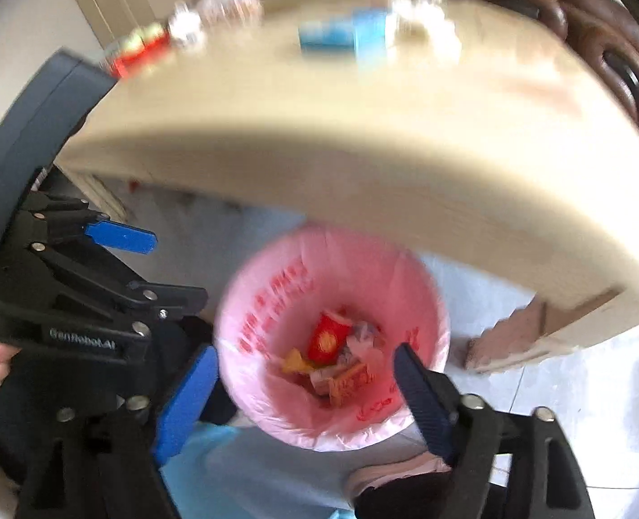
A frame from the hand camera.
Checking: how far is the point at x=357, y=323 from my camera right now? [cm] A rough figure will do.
Somewhere near 47 cm.
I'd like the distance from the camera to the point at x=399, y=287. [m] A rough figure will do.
The depth is 0.35 m.
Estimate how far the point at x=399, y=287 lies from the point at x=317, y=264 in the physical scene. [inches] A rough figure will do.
Approximately 5 in.
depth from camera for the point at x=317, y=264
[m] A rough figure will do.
About 0.39 m.
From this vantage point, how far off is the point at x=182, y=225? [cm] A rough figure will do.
77 cm or so.
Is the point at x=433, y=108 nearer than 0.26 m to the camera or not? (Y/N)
Y.
